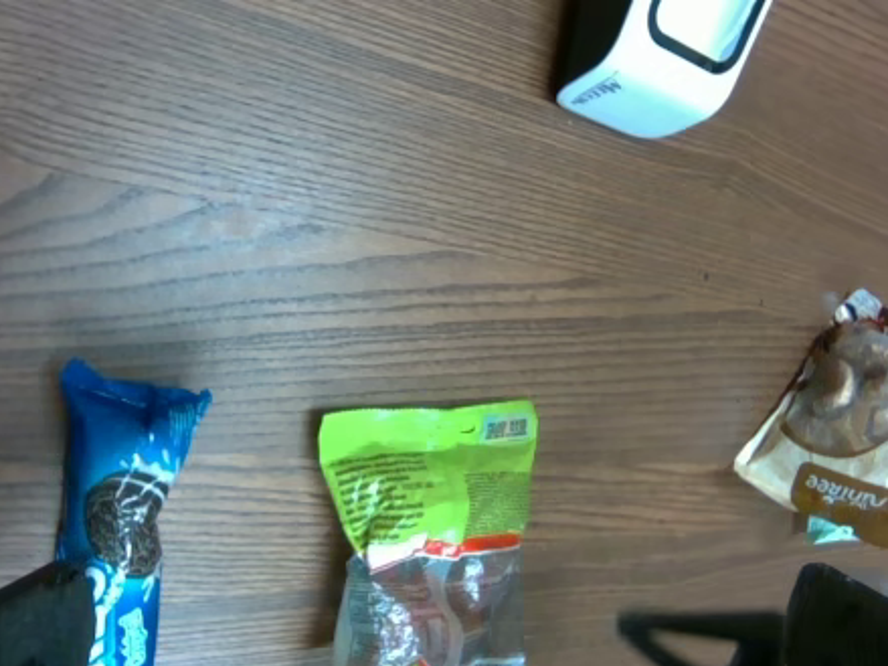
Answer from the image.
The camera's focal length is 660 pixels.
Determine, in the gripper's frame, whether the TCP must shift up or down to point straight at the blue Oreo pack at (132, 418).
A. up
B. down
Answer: B
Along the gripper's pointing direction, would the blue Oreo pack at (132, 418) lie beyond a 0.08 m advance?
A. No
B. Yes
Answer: B
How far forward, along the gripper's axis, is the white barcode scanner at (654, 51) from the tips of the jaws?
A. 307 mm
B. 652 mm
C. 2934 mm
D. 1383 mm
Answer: A
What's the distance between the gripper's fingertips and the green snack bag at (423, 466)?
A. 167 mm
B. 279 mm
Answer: B
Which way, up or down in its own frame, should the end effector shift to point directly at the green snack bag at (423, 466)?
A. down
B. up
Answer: A
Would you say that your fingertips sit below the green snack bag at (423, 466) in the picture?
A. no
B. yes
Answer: B
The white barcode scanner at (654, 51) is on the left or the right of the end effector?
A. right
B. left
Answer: A
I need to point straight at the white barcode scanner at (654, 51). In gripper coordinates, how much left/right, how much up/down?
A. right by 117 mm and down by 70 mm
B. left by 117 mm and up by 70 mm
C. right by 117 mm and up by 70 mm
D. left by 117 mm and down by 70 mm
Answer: C
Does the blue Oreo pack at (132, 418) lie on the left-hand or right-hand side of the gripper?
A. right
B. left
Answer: B
